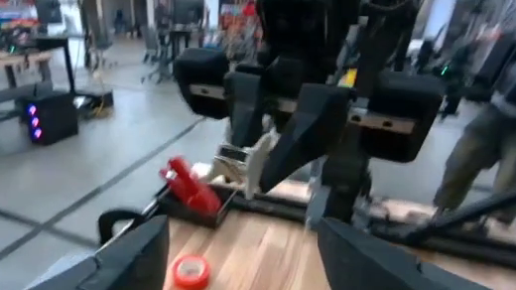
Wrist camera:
The distance separating the orange tape roll at (191, 267) from the fingertips is 449 mm.
